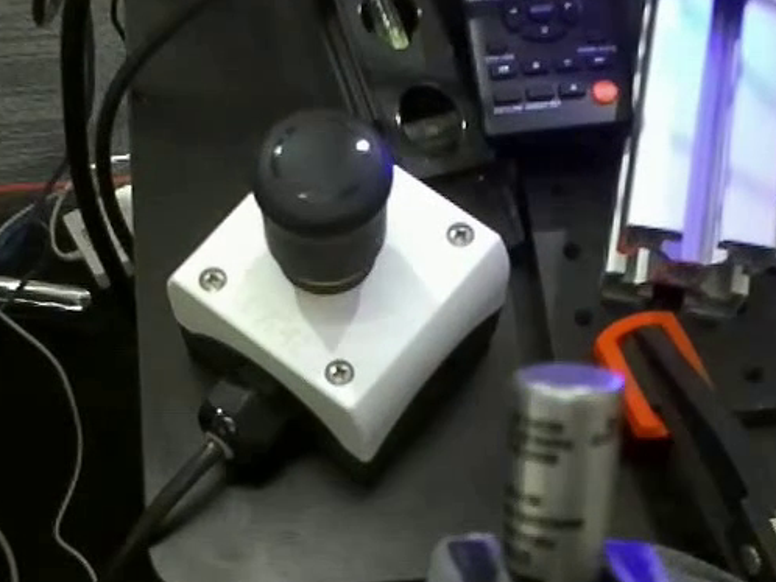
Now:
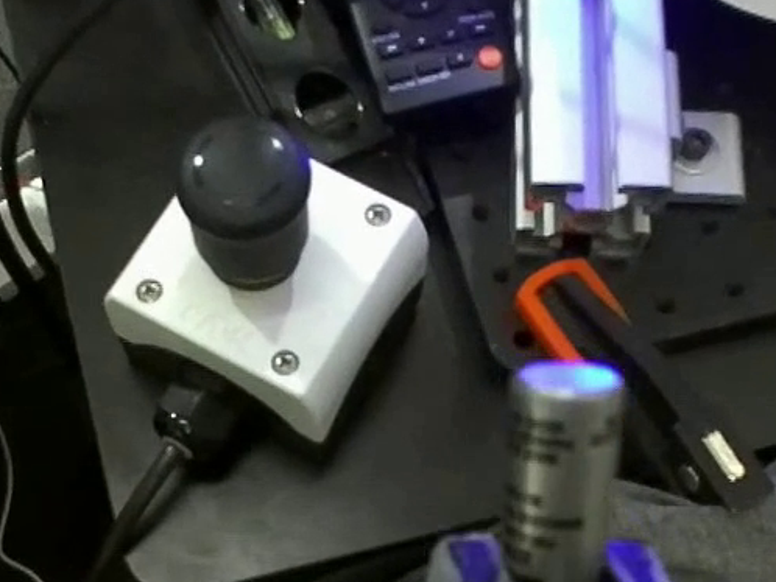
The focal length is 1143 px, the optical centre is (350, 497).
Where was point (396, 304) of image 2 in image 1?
[467, 330]
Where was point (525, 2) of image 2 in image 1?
[650, 39]
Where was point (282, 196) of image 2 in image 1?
[359, 197]
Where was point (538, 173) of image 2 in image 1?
[636, 215]
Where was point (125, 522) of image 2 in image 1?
[154, 513]
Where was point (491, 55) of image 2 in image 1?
[606, 89]
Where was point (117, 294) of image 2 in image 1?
[180, 279]
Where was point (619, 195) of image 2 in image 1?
[719, 250]
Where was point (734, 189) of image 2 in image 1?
out of view
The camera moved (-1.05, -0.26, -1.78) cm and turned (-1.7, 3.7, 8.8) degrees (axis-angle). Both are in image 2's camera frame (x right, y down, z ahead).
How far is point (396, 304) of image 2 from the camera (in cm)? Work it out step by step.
In image 1: (467, 330)
Lens distortion: small
Without the rotation = (467, 330) rotated by (1.7, -3.7, -8.8) degrees = (364, 286)
Shift in x = 364 - 396 = -32 px
Pixels from centre = 364 - 350 = 14 px
Depth = (focal length × move right - pixels from centre × move ahead) / shift = (1143 × (-1.05) - 14 × (-1.78)) / (-32) = (-1200.15 - (-24.92)) / (-32) = -1175.23 / (-32) = 36.7 cm
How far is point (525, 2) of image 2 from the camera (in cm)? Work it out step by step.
In image 1: (650, 39)
Lens distortion: small
Without the rotation = (650, 39) rotated by (1.7, -3.7, -8.8) degrees = (500, -30)
Shift in y = -30 - 2 = -32 px
Pixels from centre = -30 - 497 = -527 px
Depth = (focal length × move down - pixels from centre × move ahead) / shift = (1143 × (-0.26) - (-527) × (-1.78)) / (-32) = (-297.18 - 938.06) / (-32) = -1235.24 / (-32) = 38.6 cm
